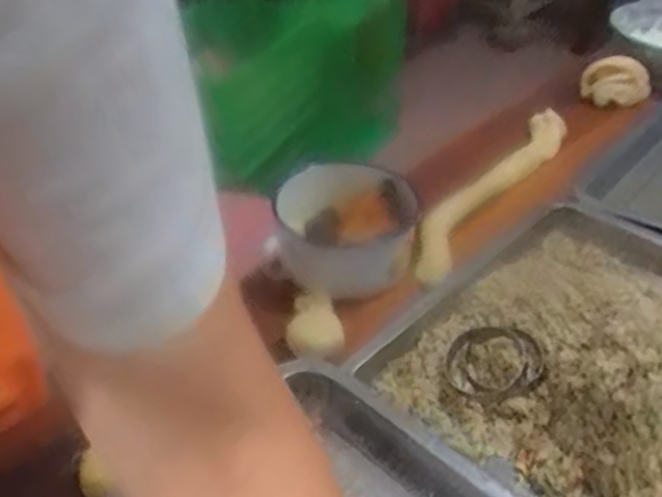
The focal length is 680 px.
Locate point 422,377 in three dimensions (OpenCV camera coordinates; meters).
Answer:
(0.079, 0.111, 0.585)

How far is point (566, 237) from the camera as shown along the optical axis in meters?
0.774

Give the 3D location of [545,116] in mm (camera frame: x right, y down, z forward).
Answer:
(308, -189, 985)

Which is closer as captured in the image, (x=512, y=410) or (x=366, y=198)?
(x=512, y=410)

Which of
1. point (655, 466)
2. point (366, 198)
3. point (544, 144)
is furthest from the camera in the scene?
point (544, 144)

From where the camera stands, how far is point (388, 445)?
0.465m

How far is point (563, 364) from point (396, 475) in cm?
19.3

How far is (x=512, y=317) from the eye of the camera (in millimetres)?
644

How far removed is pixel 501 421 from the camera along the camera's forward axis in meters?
0.565

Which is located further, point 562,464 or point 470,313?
point 470,313

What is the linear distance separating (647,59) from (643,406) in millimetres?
791

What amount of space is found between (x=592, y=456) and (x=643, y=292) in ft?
0.669

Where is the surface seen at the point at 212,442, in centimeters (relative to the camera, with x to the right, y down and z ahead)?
(-4.8, 7.8, 27.3)

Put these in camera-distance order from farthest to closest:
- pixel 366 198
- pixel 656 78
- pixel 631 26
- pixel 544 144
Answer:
pixel 631 26, pixel 656 78, pixel 544 144, pixel 366 198

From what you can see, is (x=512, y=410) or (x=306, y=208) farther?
(x=306, y=208)

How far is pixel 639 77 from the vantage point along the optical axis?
3.465 feet

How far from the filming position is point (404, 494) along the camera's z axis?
45.7 cm

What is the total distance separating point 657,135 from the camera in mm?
1058

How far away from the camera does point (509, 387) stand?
0.566 metres

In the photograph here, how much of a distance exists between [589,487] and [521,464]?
0.054 metres

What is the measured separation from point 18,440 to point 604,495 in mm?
460

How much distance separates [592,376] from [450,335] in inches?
5.32

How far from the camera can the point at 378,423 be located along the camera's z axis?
46.7 centimetres
